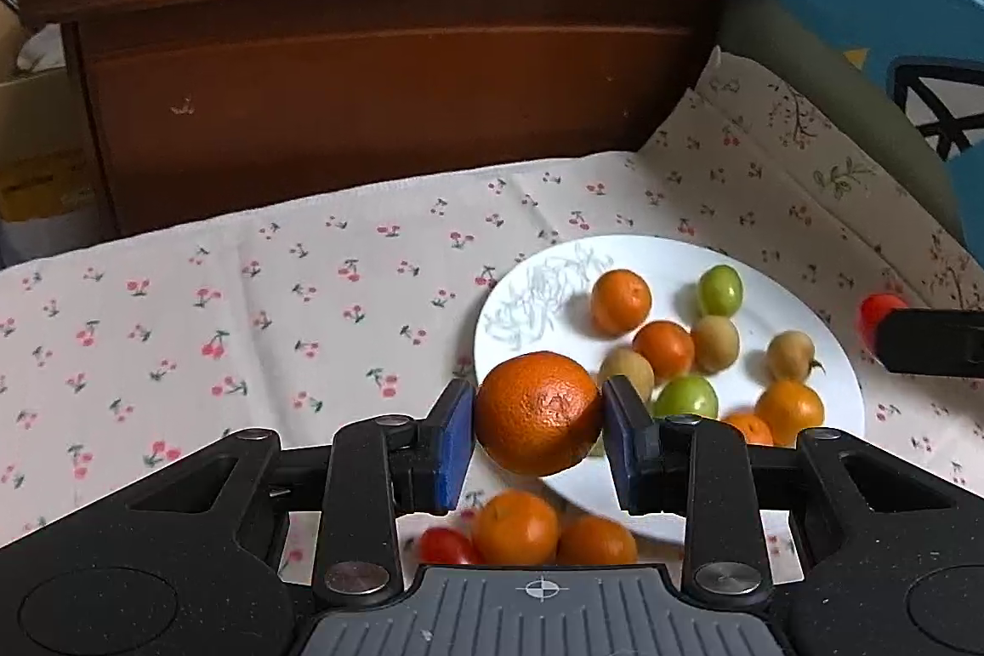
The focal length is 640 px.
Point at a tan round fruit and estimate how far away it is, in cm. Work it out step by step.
Pixel: (714, 333)
Edge pixels: (713, 315), (720, 371)
Span in the image = √((720 − 713)² + (371 − 315)²) = 56 px
Physical span ≈ 2.9 cm
Depth = focal length × physical span ÷ span in the image = 640 × 2.9 ÷ 56 = 33.1 cm
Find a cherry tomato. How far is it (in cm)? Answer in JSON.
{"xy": [440, 544], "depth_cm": 21.2}
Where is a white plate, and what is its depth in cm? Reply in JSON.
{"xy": [540, 303], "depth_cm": 33.6}
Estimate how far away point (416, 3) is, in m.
0.361
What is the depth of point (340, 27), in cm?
35.0
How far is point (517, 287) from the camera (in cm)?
33.9
